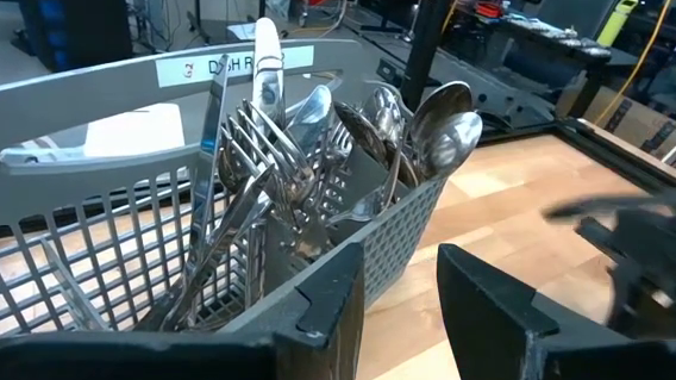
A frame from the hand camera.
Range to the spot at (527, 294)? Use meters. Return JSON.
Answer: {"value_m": 0.071}
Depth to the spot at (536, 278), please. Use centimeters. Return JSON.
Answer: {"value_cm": 40.1}
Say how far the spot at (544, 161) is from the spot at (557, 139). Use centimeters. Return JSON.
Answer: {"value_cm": 11.7}
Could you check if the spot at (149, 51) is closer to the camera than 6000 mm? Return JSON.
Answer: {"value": true}
